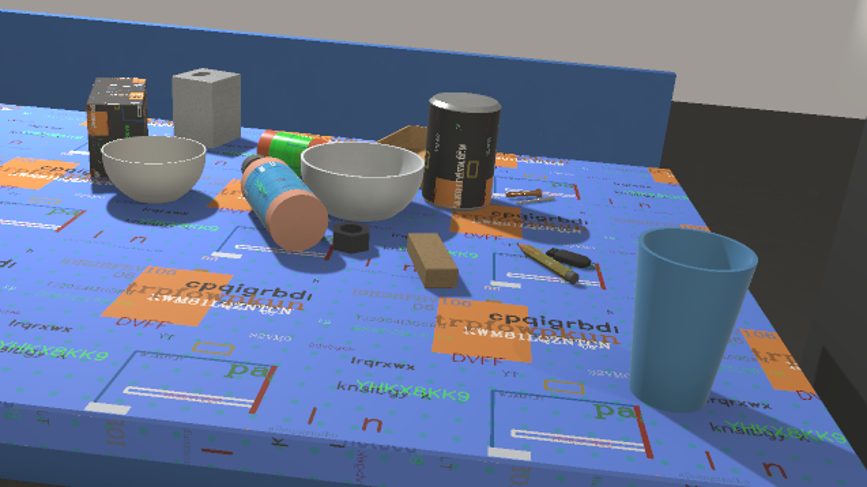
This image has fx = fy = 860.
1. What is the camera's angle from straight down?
68 deg
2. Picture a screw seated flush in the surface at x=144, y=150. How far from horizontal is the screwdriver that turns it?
11 deg
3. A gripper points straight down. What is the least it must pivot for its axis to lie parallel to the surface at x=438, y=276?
1 deg
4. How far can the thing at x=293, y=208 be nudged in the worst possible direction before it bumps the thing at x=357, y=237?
0.6 centimeters
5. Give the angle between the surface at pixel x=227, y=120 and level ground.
90 deg
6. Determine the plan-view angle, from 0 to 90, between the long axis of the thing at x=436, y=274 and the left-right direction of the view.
78 deg
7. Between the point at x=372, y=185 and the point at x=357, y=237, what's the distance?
6.5 centimeters
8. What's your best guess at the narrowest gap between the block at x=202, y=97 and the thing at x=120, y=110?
3.1 centimeters
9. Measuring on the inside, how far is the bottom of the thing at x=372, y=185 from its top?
4.6 centimeters
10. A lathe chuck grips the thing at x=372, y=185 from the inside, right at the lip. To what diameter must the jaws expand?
11.7 centimeters
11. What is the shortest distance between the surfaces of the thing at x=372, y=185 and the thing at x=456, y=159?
1.1 centimeters
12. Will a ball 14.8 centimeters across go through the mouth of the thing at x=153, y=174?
no
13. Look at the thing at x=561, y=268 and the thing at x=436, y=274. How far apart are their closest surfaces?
7.8 centimeters
